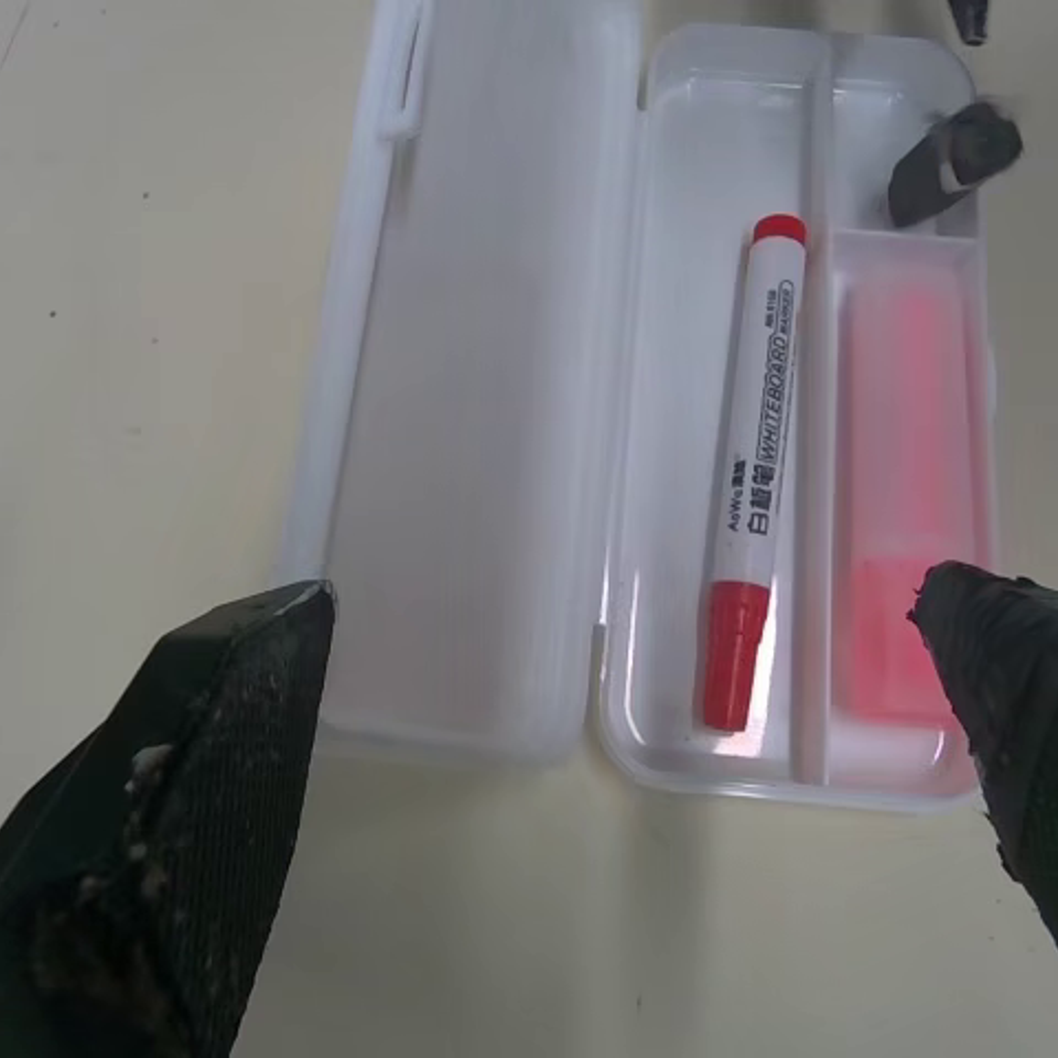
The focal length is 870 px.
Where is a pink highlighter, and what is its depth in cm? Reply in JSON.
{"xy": [909, 408], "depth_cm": 20.7}
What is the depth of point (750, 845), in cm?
20.0
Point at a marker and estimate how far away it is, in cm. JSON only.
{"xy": [768, 353], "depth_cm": 20.7}
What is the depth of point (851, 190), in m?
0.246
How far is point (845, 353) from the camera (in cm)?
21.4
